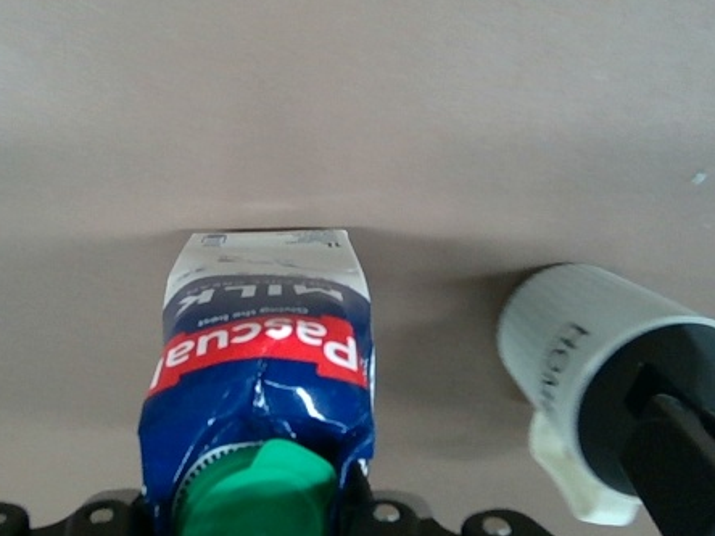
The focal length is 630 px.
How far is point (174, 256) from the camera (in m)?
0.324
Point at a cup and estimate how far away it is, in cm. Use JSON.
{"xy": [578, 330], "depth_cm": 25.9}
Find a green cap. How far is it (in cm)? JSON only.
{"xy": [248, 528], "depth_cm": 11.7}
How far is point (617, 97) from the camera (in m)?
0.311
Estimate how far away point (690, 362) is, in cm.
27.8
